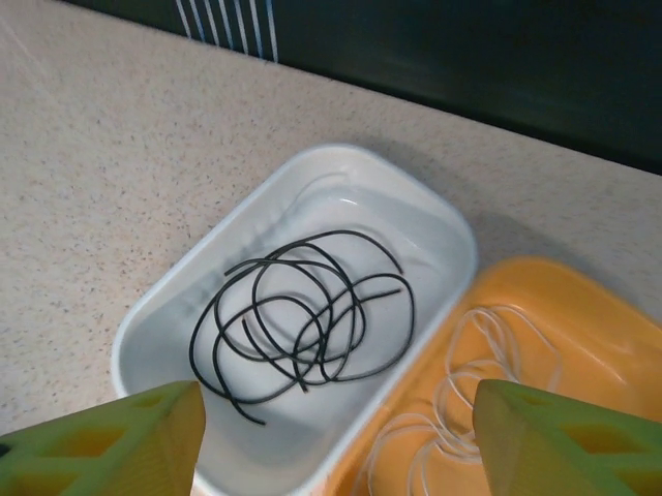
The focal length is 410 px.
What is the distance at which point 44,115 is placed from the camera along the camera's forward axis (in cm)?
41.8

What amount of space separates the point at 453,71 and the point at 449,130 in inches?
2.17

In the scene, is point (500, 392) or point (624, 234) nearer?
point (500, 392)

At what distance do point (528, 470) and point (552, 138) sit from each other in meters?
0.414

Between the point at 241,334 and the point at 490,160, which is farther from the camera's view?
the point at 490,160

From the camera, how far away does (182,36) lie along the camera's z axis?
466mm

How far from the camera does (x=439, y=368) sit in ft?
1.002

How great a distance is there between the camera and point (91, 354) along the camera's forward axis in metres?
0.319

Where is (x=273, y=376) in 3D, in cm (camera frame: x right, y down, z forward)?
(-4.5, 9.5, 31.0)

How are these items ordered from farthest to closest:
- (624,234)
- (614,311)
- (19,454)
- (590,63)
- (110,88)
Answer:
(110,88) → (624,234) → (590,63) → (614,311) → (19,454)

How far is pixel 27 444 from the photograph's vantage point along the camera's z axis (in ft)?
0.212

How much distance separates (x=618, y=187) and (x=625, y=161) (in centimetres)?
3.9

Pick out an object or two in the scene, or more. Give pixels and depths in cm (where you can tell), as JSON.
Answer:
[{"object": "white tray", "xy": [440, 222], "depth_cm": 30.7}, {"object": "orange tray", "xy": [579, 300], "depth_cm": 28.3}, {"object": "white cable", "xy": [440, 402]}, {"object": "black cable", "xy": [324, 337]}]

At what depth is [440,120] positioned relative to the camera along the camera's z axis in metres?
0.413

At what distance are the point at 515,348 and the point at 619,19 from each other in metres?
0.257

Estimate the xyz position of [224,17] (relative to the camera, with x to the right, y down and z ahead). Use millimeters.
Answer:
(-113, -248, 423)

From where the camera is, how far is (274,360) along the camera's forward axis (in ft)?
1.022

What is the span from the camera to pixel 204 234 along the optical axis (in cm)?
36.2
